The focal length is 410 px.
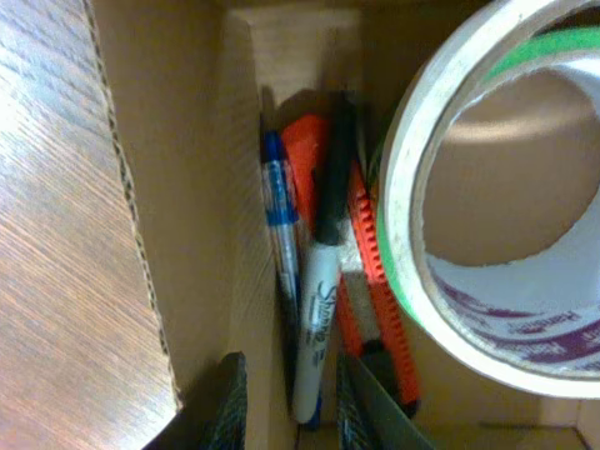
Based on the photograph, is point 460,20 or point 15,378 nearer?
point 460,20

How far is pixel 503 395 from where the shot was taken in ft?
0.62

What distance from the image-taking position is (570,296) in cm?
12.8

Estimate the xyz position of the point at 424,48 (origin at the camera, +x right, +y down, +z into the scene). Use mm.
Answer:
(42, -60, 138)

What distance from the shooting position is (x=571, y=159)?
148 millimetres

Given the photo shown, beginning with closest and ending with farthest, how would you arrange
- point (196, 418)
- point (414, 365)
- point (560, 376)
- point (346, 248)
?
1. point (196, 418)
2. point (560, 376)
3. point (346, 248)
4. point (414, 365)

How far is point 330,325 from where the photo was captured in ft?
0.58

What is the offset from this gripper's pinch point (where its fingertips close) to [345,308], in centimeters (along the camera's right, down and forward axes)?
(2.1, 0.0, 7.4)

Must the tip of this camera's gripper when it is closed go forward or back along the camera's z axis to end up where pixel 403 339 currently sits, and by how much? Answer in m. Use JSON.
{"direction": "forward", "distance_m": 0.078}

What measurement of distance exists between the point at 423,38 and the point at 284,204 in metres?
0.07

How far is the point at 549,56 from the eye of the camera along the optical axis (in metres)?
0.09

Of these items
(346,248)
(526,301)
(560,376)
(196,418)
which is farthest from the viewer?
(346,248)

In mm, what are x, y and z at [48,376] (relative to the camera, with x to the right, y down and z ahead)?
(-134, 80, 211)

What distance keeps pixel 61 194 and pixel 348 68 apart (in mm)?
130

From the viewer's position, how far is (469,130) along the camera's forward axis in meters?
0.15

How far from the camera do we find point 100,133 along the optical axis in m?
0.16

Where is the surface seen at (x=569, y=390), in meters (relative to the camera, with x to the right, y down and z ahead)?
(0.062, 0.038, 0.094)

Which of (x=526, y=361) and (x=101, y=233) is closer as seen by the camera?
(x=526, y=361)

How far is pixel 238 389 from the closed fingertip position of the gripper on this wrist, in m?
0.02

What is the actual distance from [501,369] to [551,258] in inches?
3.10

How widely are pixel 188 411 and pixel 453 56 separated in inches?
3.09

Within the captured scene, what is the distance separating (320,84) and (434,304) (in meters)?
0.09

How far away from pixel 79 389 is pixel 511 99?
0.796 feet

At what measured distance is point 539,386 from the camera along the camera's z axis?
0.10m

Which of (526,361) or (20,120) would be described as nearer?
(526,361)

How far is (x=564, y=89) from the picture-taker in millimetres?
139

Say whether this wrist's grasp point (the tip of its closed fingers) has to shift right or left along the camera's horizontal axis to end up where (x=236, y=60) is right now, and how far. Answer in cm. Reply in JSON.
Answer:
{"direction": "left", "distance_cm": 1.9}
